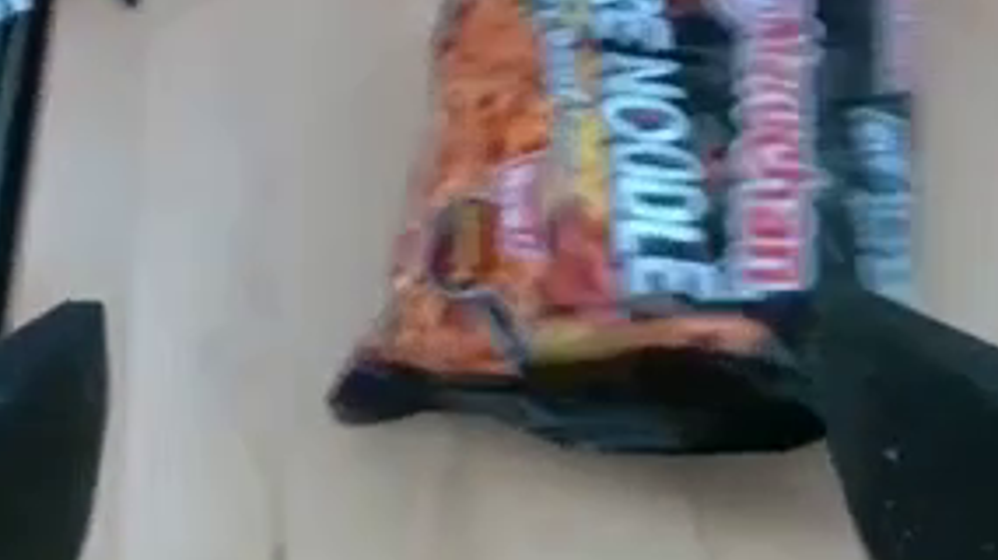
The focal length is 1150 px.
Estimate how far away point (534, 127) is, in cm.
26.0
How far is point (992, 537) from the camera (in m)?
0.082
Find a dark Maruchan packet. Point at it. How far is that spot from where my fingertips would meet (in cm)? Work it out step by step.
Where the fingertips would meet: at (458, 359), depth: about 10.9 cm
Dark Maruchan packet: at (667, 169), depth: about 23.8 cm
Ahead = object depth - fingertip depth = 23.8 - 10.9 = 12.9 cm
Right of the fingertips: about 5.6 cm
Down from the fingertips: about -1.8 cm
Distance = sqrt(ahead^2 + right^2 + down^2) = sqrt(12.9^2 + 5.6^2 + (-1.8)^2) = 14.2 cm
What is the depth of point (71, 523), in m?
0.093
